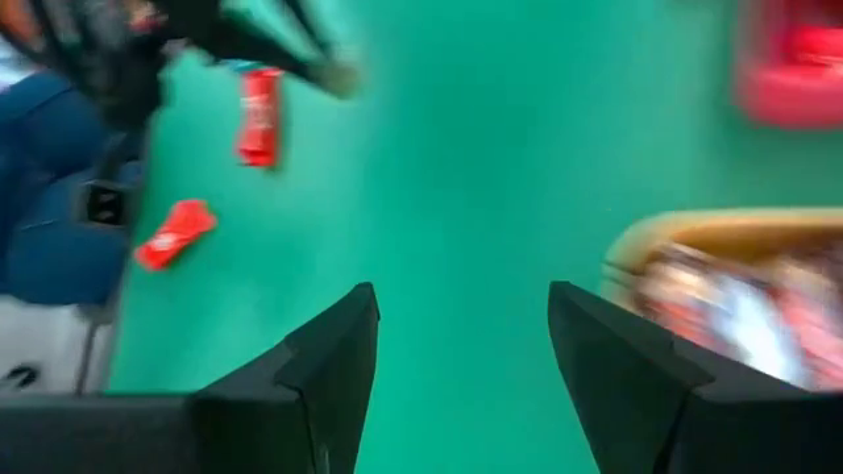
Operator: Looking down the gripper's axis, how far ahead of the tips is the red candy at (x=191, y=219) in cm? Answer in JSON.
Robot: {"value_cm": 26.9}
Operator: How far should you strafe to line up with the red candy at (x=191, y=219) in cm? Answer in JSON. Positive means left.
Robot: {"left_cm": 21.7}
